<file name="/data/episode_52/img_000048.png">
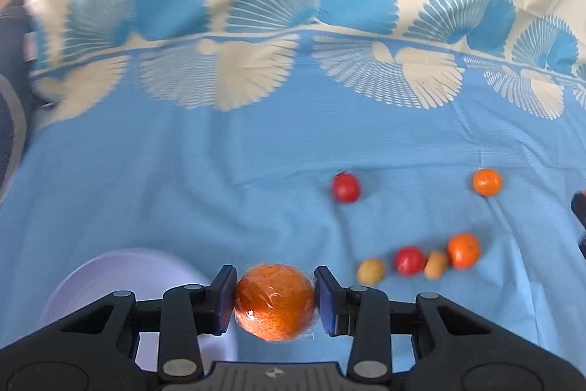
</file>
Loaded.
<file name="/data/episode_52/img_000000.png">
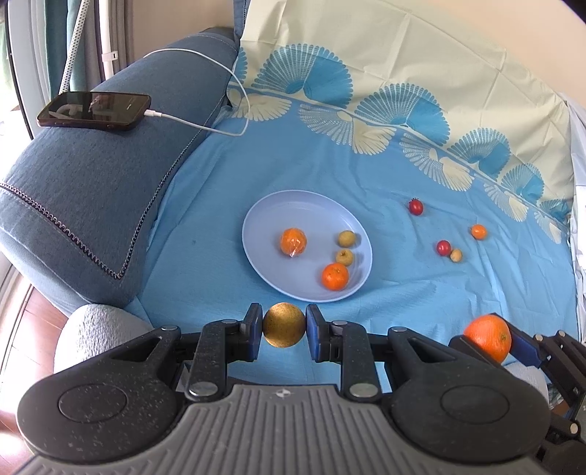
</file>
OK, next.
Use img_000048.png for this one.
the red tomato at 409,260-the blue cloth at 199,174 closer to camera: the red tomato
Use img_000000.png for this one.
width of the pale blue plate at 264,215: 196 mm
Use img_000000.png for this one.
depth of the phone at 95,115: 245 mm
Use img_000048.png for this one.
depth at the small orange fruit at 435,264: 287 mm
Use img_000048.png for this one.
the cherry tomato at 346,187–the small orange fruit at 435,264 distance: 122 mm
